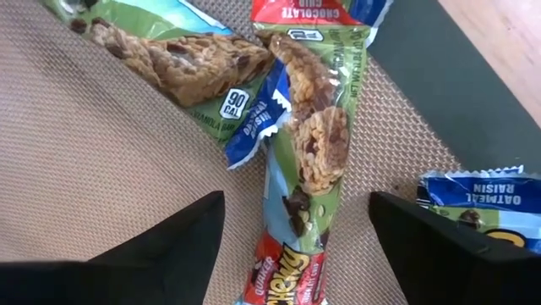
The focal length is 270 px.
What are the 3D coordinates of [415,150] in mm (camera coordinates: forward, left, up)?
(97, -50, 1)

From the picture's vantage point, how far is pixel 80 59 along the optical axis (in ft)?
0.349

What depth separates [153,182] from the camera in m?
0.116

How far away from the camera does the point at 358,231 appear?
109mm

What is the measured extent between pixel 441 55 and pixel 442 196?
0.048 metres

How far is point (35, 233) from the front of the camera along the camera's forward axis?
13.3cm

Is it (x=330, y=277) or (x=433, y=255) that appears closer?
(x=433, y=255)

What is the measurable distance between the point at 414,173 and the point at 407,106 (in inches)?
0.96

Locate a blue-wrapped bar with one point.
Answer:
(170,59)

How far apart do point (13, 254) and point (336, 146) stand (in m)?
0.171

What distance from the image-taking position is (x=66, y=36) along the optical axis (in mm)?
105

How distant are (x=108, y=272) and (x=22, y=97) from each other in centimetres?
11.6

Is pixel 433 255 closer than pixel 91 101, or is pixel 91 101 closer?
pixel 433 255

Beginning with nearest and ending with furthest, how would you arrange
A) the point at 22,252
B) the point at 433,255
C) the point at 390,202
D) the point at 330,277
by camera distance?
the point at 433,255, the point at 390,202, the point at 330,277, the point at 22,252

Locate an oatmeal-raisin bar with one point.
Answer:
[482,199]

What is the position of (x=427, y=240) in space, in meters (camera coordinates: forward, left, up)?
(0.074, -0.042, -0.023)

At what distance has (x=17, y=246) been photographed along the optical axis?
13.8 centimetres

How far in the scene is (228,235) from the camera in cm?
11.8

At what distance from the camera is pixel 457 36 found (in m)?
0.086
